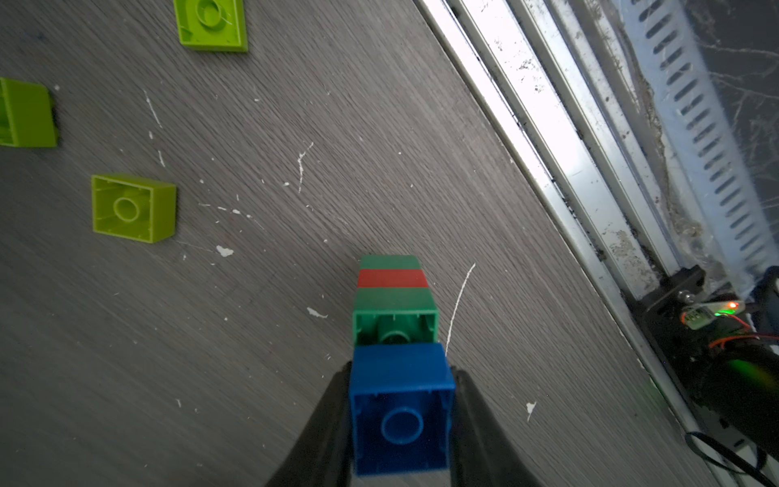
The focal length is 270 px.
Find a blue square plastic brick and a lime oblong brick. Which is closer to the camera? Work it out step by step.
Blue square plastic brick: at (401, 384), depth ~ 8.0 cm
Lime oblong brick: at (134, 203), depth ~ 16.3 cm
Compare the depths: 8.0 < 16.3
Answer: blue square plastic brick
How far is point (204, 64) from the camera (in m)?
0.162
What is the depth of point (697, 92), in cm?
18.2
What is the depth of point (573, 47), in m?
0.173
